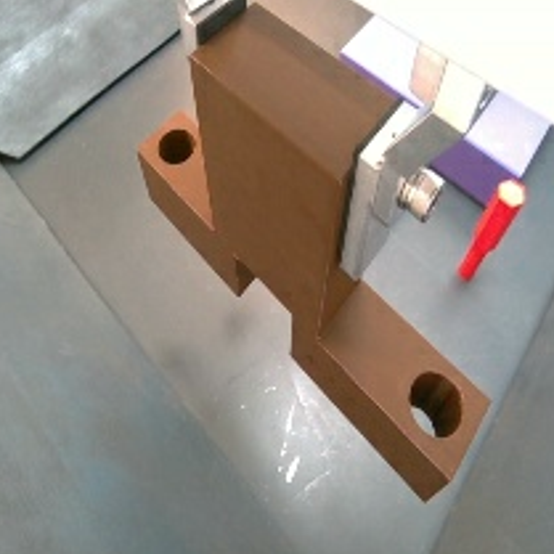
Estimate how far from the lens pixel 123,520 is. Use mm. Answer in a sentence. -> The camera is separated from pixel 123,520 by 270mm.
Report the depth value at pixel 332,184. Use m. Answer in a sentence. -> From where the picture was taken, pixel 332,184 is about 0.105m away.
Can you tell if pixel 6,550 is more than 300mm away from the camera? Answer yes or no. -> No.
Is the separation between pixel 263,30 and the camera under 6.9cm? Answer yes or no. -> No.
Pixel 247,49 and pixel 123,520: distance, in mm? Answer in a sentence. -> The distance from pixel 247,49 to pixel 123,520 is 245mm.
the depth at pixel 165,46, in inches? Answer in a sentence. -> In camera coordinates, pixel 165,46 has a depth of 23.2in.
